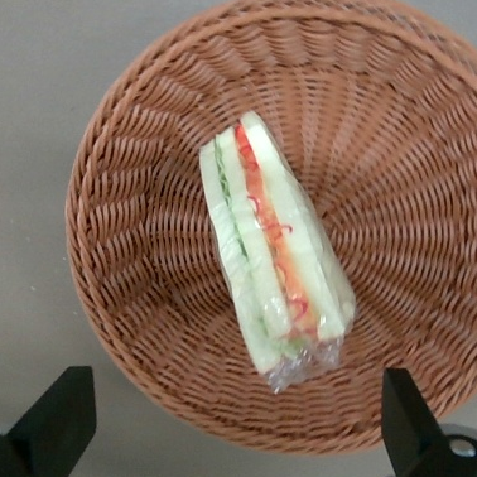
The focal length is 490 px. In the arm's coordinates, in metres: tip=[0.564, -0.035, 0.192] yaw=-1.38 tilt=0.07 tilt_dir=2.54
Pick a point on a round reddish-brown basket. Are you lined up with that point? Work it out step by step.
Round reddish-brown basket: at (408, 139)
Going straight down, the gripper lands at: (260, 292)
Gap right in the image ≈ 0.089 m
Gap up in the image ≈ 0.068 m
Image right, in the arm's axes = (cos(yaw), sin(yaw)) = (cos(-1.38), sin(-1.38)) = (0.190, -0.982)
Image up, in the arm's axes = (-sin(yaw), cos(yaw)) = (0.982, 0.190)
Move = gap right × image right + gap up × image up = 0.089 × (0.190, -0.982) + 0.068 × (0.982, 0.190) = (0.084, -0.074) m
Goal = tip + move = (0.564, -0.035) + (0.084, -0.074) = (0.648, -0.109) m
Distance to move = √(0.084² + (-0.074)²) = 0.112 m
Lined up (within 0.02 m)? 0.112 ≥ 0.02, so no
